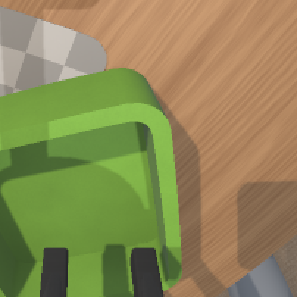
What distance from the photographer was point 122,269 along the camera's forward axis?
0.574 feet

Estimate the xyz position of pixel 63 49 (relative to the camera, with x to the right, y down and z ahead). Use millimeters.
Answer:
(-31, -38, 126)

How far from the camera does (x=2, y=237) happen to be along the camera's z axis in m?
0.167

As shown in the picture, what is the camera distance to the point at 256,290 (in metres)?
0.458

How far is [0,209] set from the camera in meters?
0.158

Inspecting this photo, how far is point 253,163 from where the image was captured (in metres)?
0.176

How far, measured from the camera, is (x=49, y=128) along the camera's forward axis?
10.7cm

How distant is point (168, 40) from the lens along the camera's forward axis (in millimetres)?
133

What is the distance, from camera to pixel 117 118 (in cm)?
10.9

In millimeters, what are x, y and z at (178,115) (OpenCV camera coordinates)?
(13, -14, 152)

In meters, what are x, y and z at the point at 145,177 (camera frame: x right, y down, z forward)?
(-0.002, 0.013, 0.163)

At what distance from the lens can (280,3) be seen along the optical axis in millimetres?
132
